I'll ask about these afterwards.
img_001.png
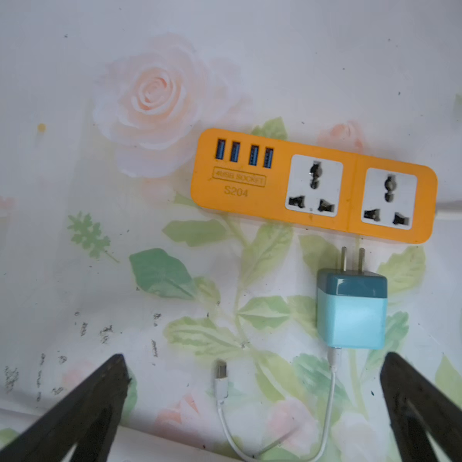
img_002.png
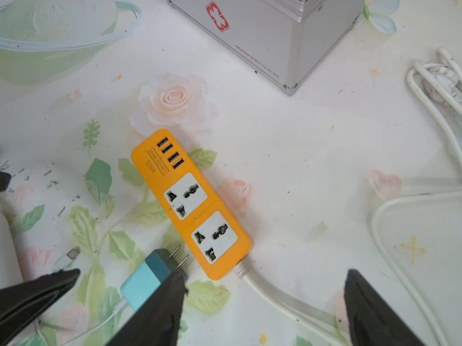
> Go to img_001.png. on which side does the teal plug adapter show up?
Right
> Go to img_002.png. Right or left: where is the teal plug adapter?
Left
